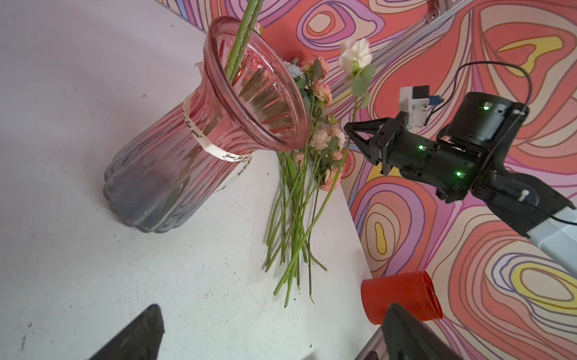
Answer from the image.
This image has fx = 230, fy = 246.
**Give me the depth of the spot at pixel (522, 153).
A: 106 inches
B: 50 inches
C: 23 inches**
C

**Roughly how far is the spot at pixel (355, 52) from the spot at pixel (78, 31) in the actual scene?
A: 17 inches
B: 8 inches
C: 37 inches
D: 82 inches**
A

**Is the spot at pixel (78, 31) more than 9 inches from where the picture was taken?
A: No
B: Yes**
B

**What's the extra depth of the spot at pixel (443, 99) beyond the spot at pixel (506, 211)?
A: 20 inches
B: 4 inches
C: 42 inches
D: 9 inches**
B

